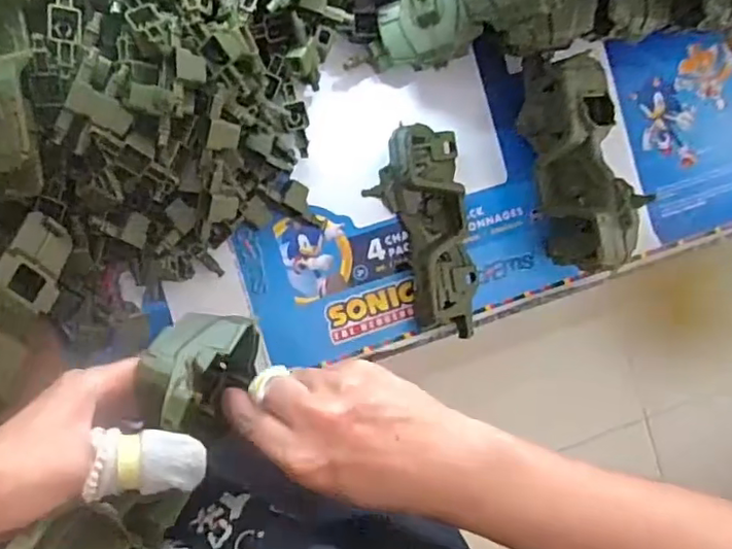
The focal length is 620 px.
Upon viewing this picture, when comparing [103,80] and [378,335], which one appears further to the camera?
[378,335]

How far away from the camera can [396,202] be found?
0.554 metres

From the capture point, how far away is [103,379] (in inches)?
11.03

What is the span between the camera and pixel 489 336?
1.704 metres

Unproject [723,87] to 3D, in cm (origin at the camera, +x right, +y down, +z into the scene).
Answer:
(32.9, -17.4, 64.4)

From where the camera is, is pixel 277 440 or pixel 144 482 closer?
pixel 144 482

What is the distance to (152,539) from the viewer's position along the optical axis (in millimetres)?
277

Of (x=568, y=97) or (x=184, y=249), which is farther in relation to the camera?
(x=568, y=97)

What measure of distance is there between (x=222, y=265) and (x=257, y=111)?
13.0 cm

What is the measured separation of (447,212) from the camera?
559mm

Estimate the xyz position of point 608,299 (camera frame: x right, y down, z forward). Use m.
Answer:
(0.544, 0.059, 1.508)

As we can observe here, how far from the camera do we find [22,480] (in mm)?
237

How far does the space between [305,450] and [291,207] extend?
28.2cm

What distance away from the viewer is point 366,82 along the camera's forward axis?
556 mm

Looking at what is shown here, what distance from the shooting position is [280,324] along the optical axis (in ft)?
1.754

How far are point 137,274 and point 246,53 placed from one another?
194 mm

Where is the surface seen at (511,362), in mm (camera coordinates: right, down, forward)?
(371, 231, 1683)

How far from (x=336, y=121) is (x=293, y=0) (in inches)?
4.16

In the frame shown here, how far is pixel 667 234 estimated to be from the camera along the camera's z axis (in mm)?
641

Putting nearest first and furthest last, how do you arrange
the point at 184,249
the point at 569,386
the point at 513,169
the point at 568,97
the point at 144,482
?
the point at 144,482, the point at 184,249, the point at 568,97, the point at 513,169, the point at 569,386

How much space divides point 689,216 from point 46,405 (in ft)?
1.975

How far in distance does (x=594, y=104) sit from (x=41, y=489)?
514 mm

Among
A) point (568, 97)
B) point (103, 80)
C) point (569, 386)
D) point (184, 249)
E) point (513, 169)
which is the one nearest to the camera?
point (103, 80)
